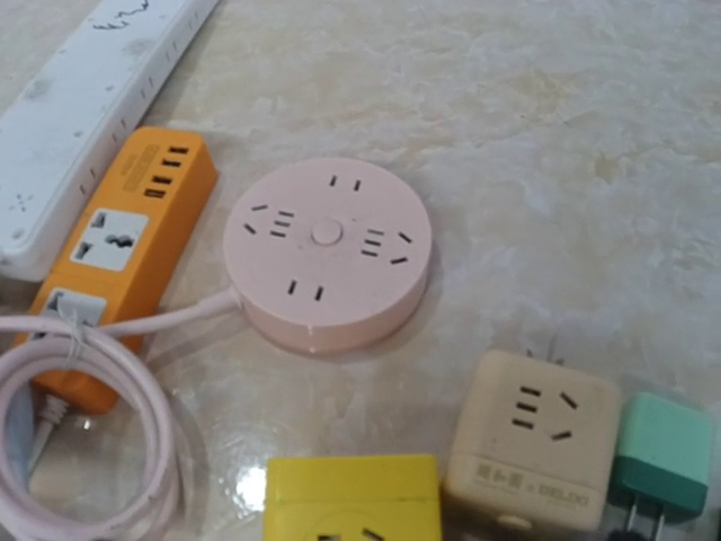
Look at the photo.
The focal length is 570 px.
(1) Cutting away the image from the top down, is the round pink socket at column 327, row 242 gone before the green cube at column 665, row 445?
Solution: yes
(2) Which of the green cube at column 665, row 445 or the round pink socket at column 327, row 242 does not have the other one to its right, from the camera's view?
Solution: the green cube
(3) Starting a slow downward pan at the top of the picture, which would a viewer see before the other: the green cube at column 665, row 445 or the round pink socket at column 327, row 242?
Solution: the round pink socket
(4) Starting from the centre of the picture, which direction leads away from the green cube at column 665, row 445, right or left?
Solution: left
